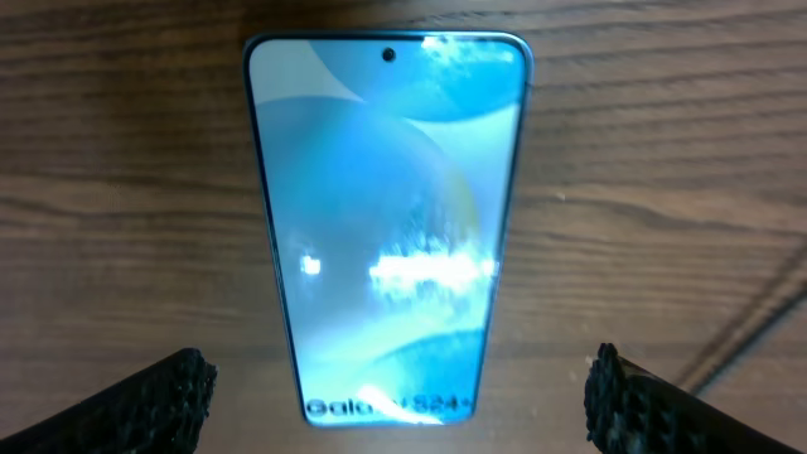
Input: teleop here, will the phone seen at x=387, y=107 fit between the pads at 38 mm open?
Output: No
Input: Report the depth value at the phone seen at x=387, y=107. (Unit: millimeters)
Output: 111 mm
